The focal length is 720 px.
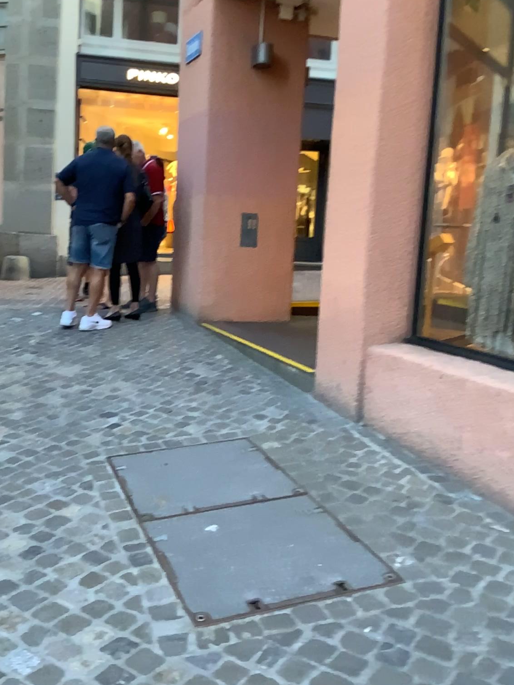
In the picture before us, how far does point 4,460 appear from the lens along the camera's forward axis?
10.8 feet

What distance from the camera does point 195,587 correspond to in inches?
90.5

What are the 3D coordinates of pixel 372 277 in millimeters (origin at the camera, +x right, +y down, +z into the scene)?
(617, -349, 3880)

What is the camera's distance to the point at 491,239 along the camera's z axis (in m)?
3.74

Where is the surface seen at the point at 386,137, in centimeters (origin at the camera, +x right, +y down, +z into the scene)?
(67, -107, 376)

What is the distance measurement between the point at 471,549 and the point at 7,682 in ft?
5.09

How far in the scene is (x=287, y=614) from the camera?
217cm

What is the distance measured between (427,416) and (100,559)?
66.0 inches

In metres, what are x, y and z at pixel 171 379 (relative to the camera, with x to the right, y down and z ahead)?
(-0.54, 0.23, 4.53)

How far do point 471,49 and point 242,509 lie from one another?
8.56 feet

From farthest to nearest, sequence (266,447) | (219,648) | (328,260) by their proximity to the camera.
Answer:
(328,260)
(266,447)
(219,648)

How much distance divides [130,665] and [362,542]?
980mm

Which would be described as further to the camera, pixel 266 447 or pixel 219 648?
pixel 266 447

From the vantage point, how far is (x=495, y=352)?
3.70 m

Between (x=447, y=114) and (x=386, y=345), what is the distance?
124cm

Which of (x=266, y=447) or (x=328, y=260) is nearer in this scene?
(x=266, y=447)

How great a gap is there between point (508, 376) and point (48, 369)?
9.79 feet

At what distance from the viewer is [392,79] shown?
146 inches

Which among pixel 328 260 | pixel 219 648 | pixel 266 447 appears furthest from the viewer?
pixel 328 260

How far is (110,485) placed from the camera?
305 cm

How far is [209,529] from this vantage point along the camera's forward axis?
106 inches

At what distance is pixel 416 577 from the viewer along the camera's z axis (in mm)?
2378
